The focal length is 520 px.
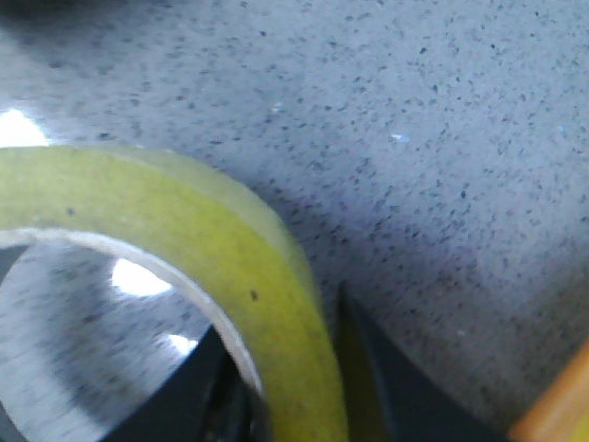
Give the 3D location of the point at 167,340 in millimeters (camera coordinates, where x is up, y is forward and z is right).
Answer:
(-46, 203, -49)

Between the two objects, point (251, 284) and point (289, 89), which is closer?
point (251, 284)

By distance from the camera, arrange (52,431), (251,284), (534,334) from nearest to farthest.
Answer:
1. (251,284)
2. (52,431)
3. (534,334)

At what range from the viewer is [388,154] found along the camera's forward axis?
0.215m

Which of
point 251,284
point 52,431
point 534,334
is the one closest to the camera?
point 251,284

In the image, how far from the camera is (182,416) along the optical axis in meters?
0.074

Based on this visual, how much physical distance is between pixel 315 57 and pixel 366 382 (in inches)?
6.18

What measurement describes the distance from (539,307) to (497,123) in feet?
0.255

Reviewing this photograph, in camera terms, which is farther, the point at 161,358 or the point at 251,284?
the point at 161,358

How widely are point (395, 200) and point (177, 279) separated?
139 mm

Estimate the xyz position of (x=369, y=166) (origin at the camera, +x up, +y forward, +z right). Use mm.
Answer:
(22, 213, 31)

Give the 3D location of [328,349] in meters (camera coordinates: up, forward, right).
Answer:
(-0.023, 0.095, 0.006)

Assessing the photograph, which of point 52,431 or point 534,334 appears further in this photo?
point 534,334

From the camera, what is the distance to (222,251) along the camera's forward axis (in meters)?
0.092

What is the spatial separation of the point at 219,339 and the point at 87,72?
0.149 metres

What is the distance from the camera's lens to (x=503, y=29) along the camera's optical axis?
0.728 feet

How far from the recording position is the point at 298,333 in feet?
0.306

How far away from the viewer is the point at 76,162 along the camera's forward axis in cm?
9.1

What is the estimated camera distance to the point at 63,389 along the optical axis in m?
0.198

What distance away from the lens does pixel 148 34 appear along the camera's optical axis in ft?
0.670

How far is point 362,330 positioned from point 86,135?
14.9 centimetres

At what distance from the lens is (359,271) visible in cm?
21.2
